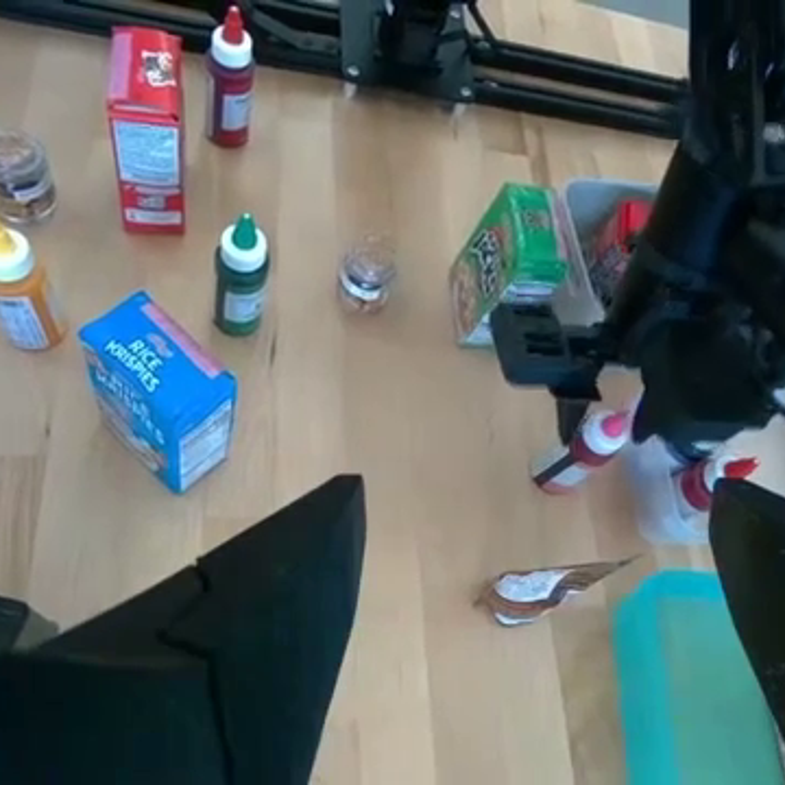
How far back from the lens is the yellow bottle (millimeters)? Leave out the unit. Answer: 417
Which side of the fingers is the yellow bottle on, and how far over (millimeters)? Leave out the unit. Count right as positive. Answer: -280
